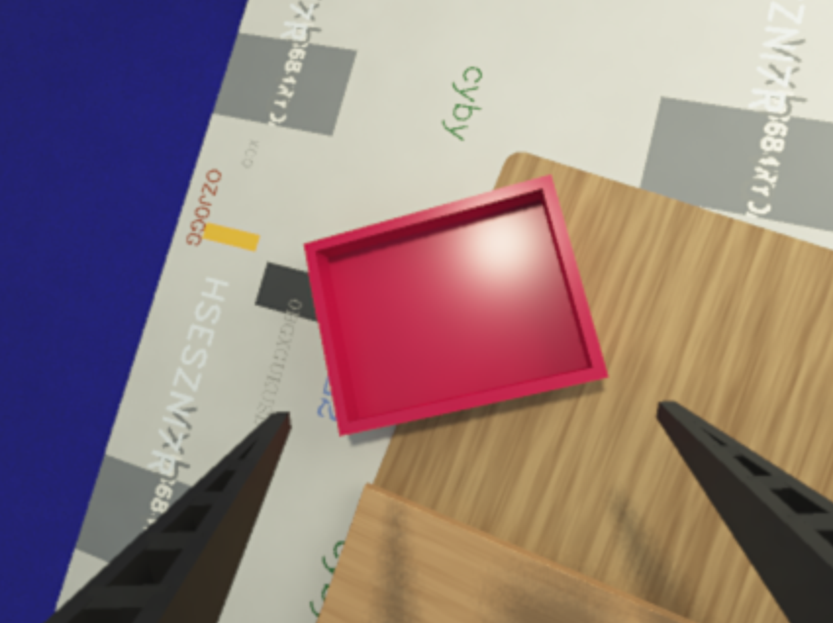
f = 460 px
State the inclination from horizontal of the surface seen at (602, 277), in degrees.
0
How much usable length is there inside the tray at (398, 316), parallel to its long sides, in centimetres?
14
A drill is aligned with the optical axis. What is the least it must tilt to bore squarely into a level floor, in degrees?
13
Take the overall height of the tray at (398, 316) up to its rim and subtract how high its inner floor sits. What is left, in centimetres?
2
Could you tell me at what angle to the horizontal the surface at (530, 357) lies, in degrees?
0
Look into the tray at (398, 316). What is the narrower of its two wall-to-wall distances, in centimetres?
10
